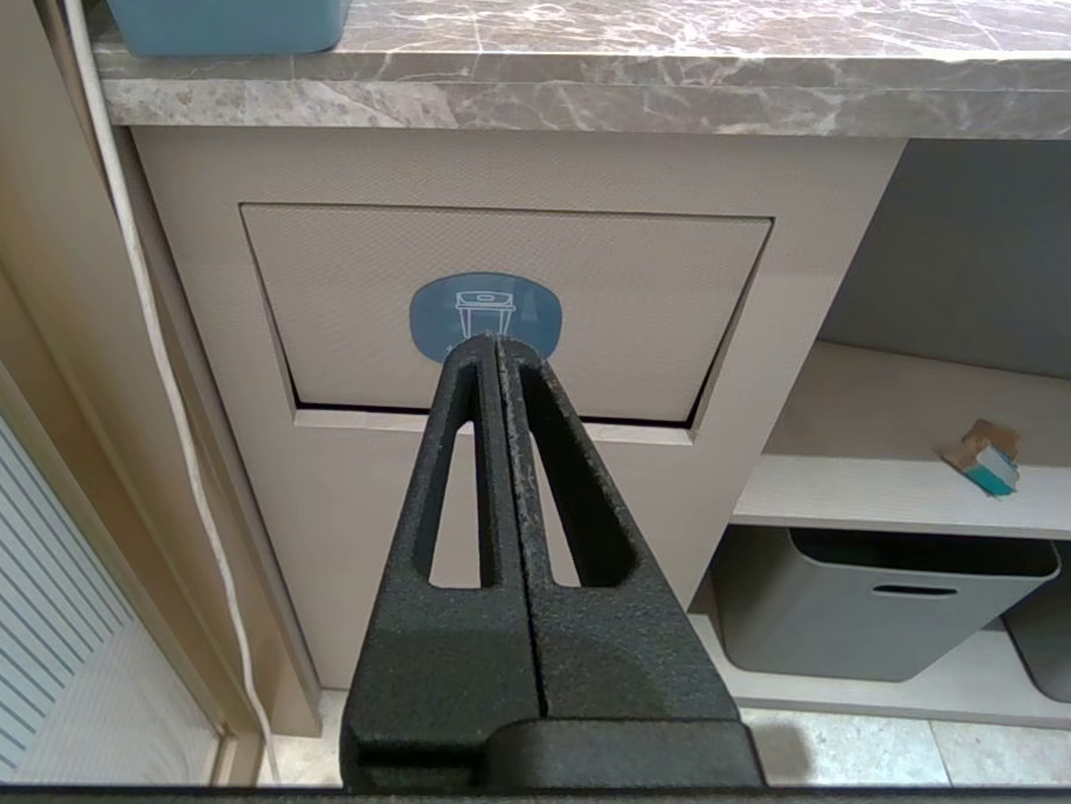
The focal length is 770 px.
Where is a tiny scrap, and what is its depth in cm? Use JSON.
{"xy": [979, 457], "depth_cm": 65.2}
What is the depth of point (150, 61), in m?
0.340
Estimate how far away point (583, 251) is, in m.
0.448
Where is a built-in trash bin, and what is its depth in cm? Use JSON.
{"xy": [844, 601], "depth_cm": 79.0}
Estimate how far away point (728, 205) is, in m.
0.412
